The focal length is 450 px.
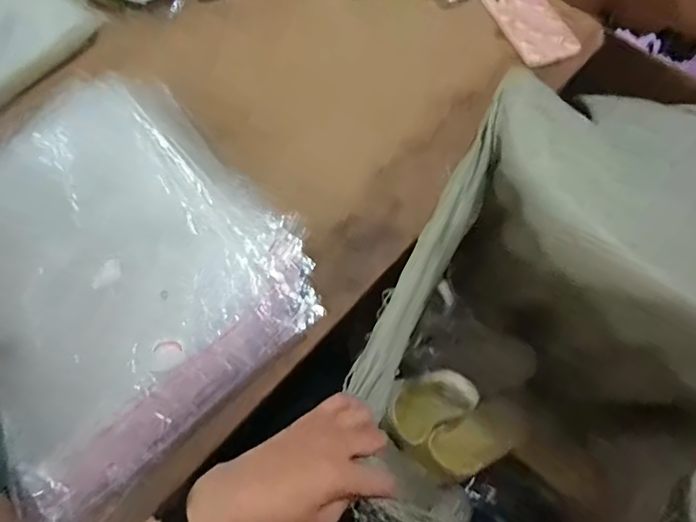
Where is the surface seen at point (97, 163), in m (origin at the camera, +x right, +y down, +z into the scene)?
(-0.298, -0.116, 0.508)

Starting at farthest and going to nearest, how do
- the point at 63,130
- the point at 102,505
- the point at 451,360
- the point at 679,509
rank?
the point at 451,360 → the point at 63,130 → the point at 679,509 → the point at 102,505

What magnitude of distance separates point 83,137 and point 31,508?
15.83 inches

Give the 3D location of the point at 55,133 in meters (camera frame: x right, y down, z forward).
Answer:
(-0.376, -0.165, 0.545)

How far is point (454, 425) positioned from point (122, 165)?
2.135 ft

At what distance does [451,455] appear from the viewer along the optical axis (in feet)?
2.627

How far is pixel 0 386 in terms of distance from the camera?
17.61 inches

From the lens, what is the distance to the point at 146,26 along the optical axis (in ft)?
2.117

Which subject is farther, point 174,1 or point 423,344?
point 423,344

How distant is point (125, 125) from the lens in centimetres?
50.3

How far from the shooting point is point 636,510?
0.731m

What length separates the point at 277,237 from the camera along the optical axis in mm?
505

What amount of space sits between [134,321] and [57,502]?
180 mm

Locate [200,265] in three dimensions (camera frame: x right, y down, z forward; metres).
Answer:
(-0.161, 0.004, 0.482)

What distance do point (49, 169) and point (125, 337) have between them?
0.237 metres

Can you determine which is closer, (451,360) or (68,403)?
(68,403)

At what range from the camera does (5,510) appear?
0.434m

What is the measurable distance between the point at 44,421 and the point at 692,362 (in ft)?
2.220

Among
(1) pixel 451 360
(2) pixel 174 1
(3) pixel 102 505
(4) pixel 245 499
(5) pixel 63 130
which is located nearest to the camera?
(4) pixel 245 499

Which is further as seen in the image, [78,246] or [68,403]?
[78,246]

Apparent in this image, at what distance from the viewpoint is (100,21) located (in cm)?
63.2

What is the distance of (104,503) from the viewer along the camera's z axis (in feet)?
1.426

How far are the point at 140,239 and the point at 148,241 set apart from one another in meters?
0.011
